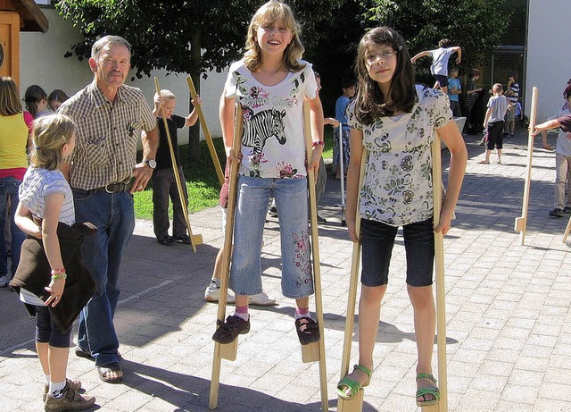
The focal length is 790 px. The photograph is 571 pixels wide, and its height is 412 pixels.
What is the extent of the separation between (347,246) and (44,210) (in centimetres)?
557

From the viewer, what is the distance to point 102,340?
5.26m

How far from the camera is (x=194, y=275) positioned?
8141 millimetres

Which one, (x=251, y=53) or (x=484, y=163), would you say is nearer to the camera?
(x=251, y=53)

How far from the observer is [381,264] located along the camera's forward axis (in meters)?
4.47

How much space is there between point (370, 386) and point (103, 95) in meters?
2.53

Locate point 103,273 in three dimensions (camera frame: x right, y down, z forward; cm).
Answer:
(-117, 43, 510)

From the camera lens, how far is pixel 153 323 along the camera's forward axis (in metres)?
6.52

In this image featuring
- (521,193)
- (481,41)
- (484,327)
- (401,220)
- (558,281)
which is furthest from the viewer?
(481,41)

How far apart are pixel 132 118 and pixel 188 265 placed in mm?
3621

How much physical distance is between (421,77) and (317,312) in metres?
19.8

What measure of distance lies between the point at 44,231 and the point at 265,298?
118 inches

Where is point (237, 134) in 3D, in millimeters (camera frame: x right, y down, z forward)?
(-284, -425, 4715)

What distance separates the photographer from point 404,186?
4.33 metres

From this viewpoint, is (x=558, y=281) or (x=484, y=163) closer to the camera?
(x=558, y=281)

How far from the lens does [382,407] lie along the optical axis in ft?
15.7

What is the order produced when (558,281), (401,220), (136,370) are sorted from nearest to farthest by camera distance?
(401,220) < (136,370) < (558,281)

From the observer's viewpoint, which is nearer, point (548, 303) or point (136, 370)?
point (136, 370)

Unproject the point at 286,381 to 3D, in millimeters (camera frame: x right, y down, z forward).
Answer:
(9, 1150, 5207)

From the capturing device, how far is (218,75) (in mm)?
20969

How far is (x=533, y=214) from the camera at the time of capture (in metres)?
11.9

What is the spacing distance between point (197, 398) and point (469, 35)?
18749 millimetres

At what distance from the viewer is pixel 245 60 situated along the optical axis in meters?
4.78
